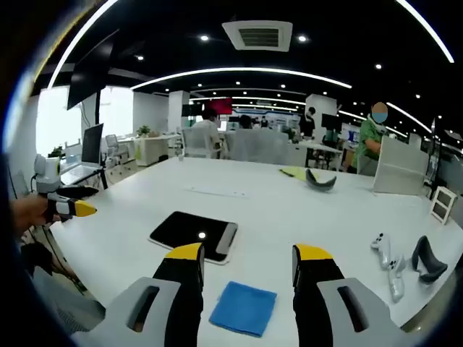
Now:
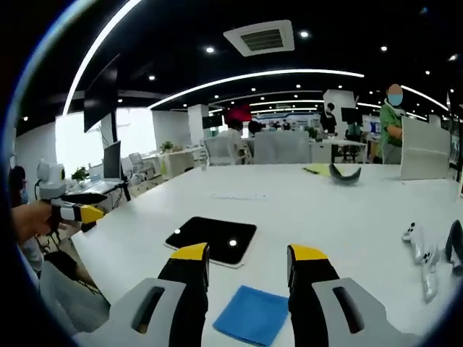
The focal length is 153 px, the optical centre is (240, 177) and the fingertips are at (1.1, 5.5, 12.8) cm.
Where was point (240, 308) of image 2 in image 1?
[231, 303]
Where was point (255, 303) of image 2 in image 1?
[245, 298]
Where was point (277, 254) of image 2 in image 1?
[260, 252]
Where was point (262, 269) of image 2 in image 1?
[246, 266]
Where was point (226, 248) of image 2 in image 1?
[211, 245]
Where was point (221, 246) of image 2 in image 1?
[205, 243]
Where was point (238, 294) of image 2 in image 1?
[227, 289]
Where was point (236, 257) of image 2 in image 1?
[222, 254]
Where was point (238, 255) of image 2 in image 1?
[223, 252]
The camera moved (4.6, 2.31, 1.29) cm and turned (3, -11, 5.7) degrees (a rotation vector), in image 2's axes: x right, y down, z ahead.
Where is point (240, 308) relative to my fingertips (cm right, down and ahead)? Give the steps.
Match in image 1: (231, 303)
Lens distortion: large, but it mostly cancels out here
Without the rotation = (231, 303) rotated by (-3, 11, -5.7) degrees = (275, 318)
Parallax in x = 275 - 240 = 35 px
Pixels from centre = 275 - 240 = 35 px
Depth = (focal length * move right - pixels from centre * move ahead) / parallax = (153 * 4.6 - 35 * 1.29) / 35 = (703.8 - 45.15) / 35 = 658.65 / 35 = 18.8 cm
Right of the camera ~ -0.1 cm
Down from the camera ~ 22.4 cm
From the fingertips = (right, down, depth) - fingertips = (-0.1, 22.4, 18.8) - (1.1, 5.5, 12.8) = (-1.2, 16.9, 6.0) cm
If I closed now, would that point be between the fingertips? no
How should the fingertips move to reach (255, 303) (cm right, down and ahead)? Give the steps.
Match in image 1: (245, 298)
Lens distortion: large, but it mostly cancels out here
Without the rotation = (245, 298) rotated by (-3, 11, -5.7) degrees = (289, 313)
Parallax in x = 289 - 255 = 34 px
Pixels from centre = 289 - 240 = 49 px
Depth = (focal length * move right - pixels from centre * move ahead) / parallax = (153 * 4.6 - 49 * 1.29) / 34 = (703.8 - 63.21) / 34 = 640.59 / 34 = 18.8 cm
Right of the camera ~ 2.4 cm
Down from the camera ~ 20.9 cm
From the fingertips = (right, down, depth) - fingertips = (2.4, 20.9, 18.8) - (1.1, 5.5, 12.8) = (1.3, 15.4, 6.0) cm
If I closed now, would that point be between the fingertips? no
